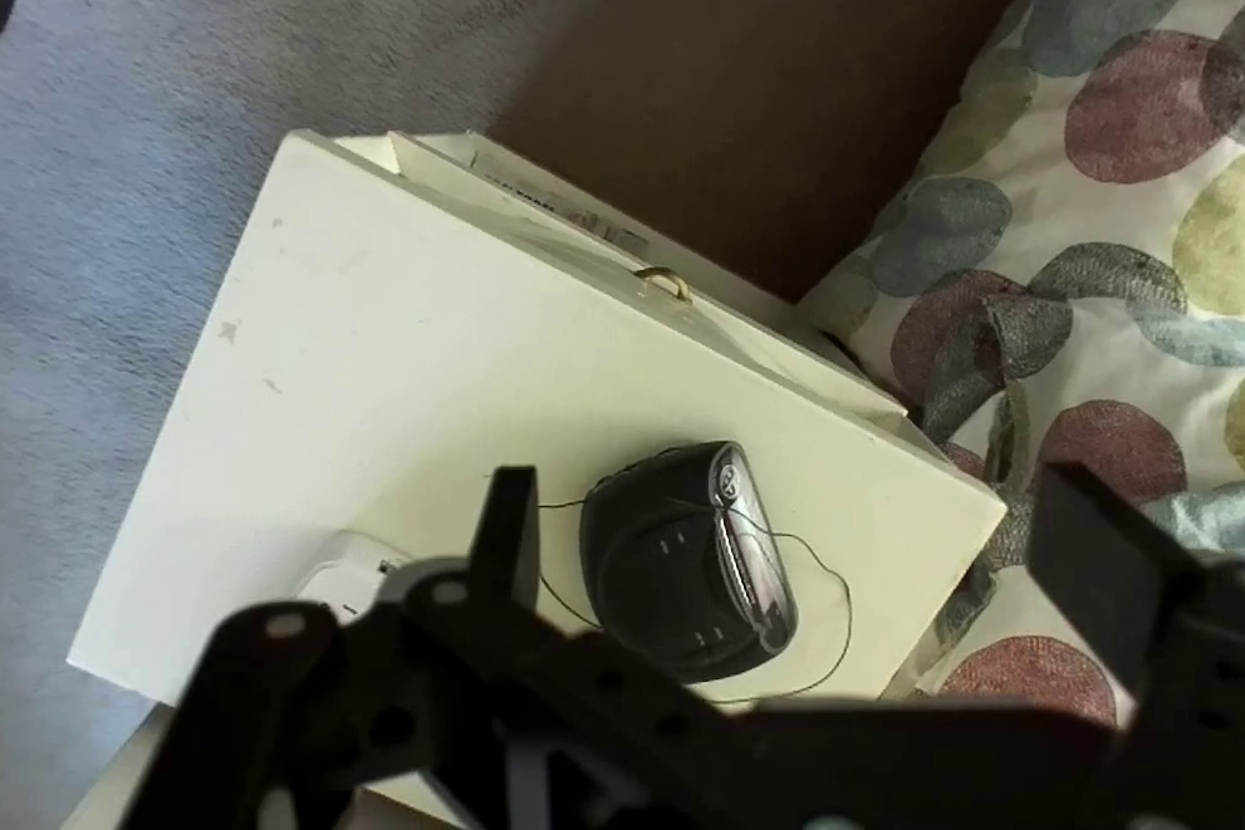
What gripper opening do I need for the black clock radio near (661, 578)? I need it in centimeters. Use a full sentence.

The breadth of the black clock radio near (661, 578) is about 10.9 cm.

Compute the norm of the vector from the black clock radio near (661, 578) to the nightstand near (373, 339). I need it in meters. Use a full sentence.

Taking depth into account, the black clock radio near (661, 578) and the nightstand near (373, 339) are 0.206 m apart.

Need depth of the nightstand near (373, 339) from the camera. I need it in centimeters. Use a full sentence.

Looking through the camera, the nightstand near (373, 339) is about 51.2 cm away.

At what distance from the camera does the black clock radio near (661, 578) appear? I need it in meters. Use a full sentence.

Relative to the camera, the black clock radio near (661, 578) sits at a depth of 0.497 m.

